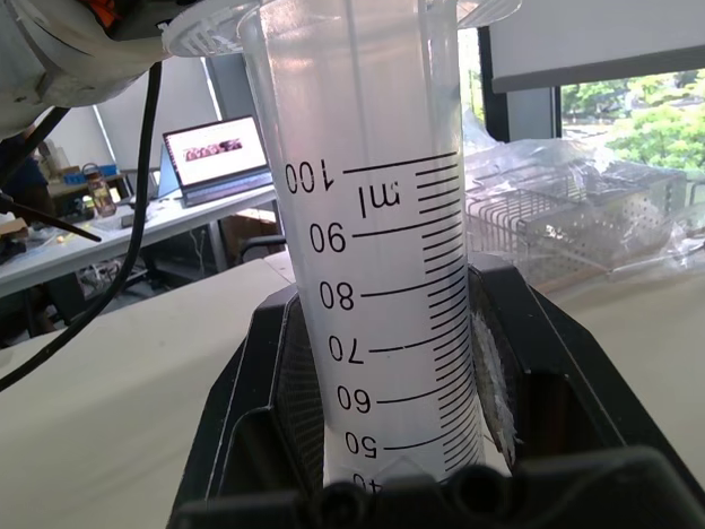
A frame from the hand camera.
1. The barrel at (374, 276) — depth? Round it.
roughly 3 inches
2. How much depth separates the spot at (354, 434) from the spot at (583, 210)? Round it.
roughly 13 inches
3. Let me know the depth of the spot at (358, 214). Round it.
roughly 3 inches
